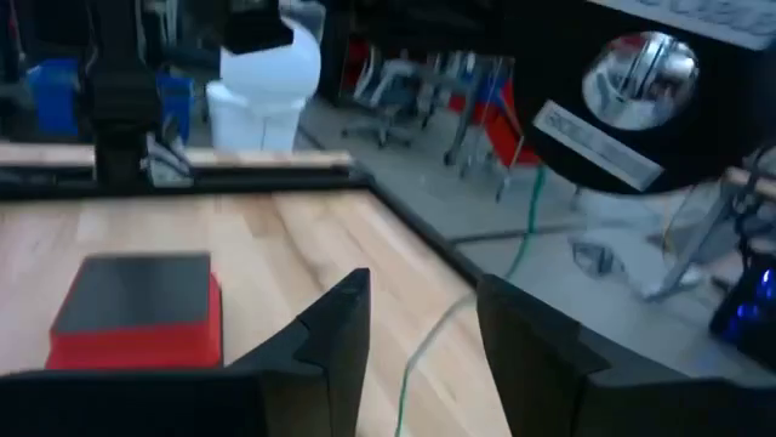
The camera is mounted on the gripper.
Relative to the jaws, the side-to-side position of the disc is 63 mm to the right.
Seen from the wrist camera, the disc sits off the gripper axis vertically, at 48 mm up.
